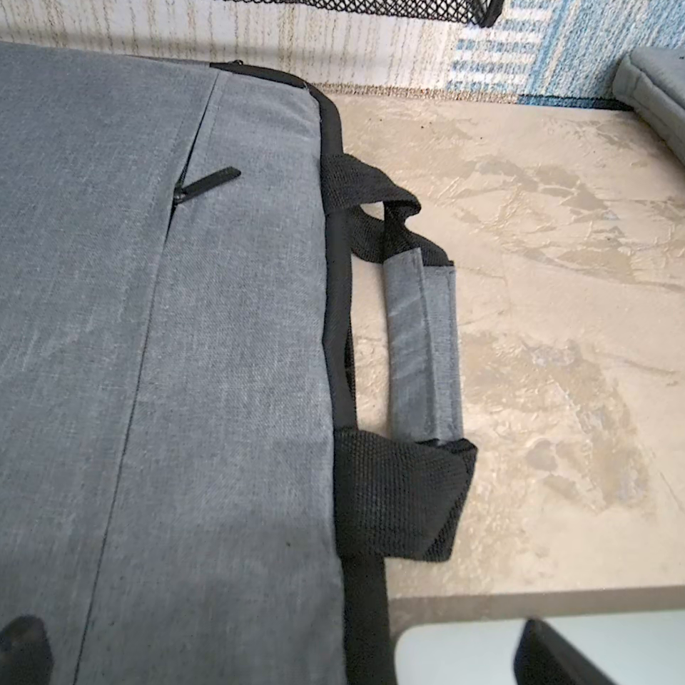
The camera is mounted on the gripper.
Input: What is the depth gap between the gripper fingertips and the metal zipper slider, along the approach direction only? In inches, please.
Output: Looks like 6.8 inches.
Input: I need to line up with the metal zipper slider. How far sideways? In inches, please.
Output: Close to 1.2 inches left.
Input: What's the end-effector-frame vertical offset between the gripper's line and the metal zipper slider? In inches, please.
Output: Nudge it 2.6 inches up.
